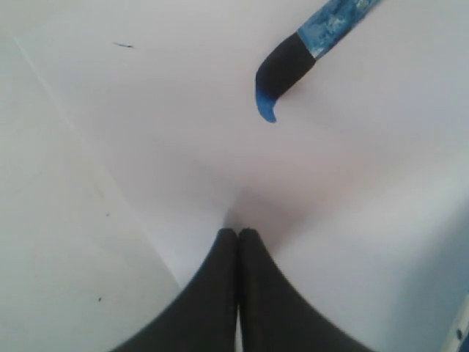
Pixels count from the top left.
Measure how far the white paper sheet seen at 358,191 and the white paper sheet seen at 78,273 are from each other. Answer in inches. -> 4.1 in.
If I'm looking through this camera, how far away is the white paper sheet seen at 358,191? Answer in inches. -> 5.6 in.
